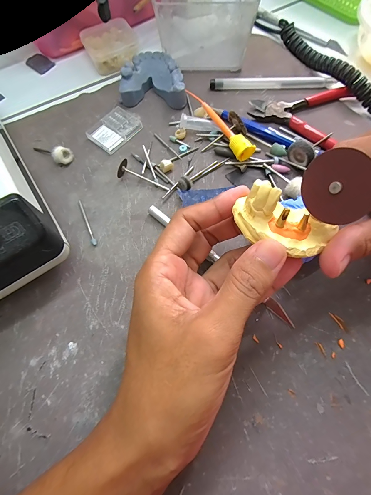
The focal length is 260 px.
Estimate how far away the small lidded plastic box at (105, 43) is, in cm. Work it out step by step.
Endpoints: (95, 25), (118, 71)
Real size ≈ 5.7 cm
Size in the image = sqrt((118 - 95)^2 + (71 - 25)^2) = 51 px
Distance from the camera = focal length * real size / size in the image = 260 * 5.7 / 51 = 29.1 cm
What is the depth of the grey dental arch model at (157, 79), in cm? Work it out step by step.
Endpoints: (119, 85), (185, 85)
Real size ≈ 6.7 cm
Size in the image = 185 - 119 = 66 px
Distance from the camera = focal length * real size / size in the image = 260 * 6.7 / 66 = 26.4 cm
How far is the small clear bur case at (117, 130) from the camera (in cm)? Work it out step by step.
Endpoints: (96, 145), (134, 113)
Real size ≈ 4.8 cm
Size in the image = sqrt((134 - 96)^2 + (145 - 113)^2) = 50 px
Distance from the camera = focal length * real size / size in the image = 260 * 4.8 / 50 = 25.0 cm
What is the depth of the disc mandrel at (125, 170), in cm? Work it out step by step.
Endpoints: (121, 160), (167, 191)
Real size ≈ 4.7 cm
Size in the image = sqrt((167 - 121)^2 + (191 - 160)^2) = 55 px
Distance from the camera = focal length * real size / size in the image = 260 * 4.7 / 55 = 22.2 cm
